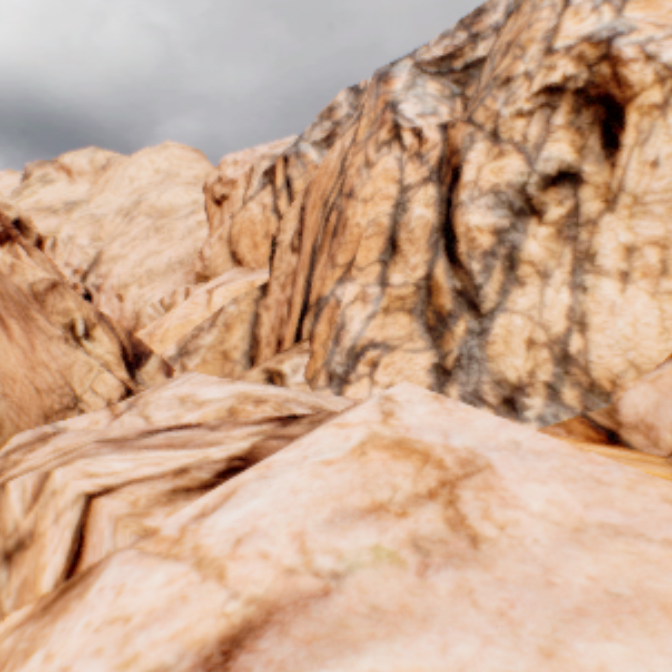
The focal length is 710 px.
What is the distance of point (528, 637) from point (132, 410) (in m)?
6.74

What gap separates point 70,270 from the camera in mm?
47420

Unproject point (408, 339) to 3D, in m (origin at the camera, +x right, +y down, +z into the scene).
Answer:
(1.62, 0.04, 15.71)

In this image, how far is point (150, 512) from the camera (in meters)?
4.84

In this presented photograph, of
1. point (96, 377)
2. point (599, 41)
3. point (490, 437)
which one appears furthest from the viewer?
point (599, 41)

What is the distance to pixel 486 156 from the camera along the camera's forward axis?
15182mm

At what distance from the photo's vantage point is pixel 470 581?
3408mm

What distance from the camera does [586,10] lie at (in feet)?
49.4

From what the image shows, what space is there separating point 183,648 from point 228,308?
80.7 ft

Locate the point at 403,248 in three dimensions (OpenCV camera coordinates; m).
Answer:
(1.63, -2.11, 16.67)

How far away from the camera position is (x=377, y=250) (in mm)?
17025

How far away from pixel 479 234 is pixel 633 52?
189 inches

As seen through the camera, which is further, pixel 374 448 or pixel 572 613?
pixel 374 448

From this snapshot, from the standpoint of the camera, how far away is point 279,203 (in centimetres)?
3545

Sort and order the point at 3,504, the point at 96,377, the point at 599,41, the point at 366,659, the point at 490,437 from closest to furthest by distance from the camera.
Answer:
the point at 366,659 < the point at 490,437 < the point at 3,504 < the point at 96,377 < the point at 599,41

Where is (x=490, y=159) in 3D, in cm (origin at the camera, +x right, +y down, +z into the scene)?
(337, -386, 1510)

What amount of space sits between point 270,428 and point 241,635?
9.48 ft

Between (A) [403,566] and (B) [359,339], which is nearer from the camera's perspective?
(A) [403,566]

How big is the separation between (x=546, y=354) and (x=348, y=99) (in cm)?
2567

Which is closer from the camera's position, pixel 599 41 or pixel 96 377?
pixel 96 377

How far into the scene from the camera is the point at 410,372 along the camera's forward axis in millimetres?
15432

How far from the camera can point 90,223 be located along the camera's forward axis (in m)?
48.9

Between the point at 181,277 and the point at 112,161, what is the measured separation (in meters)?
31.9
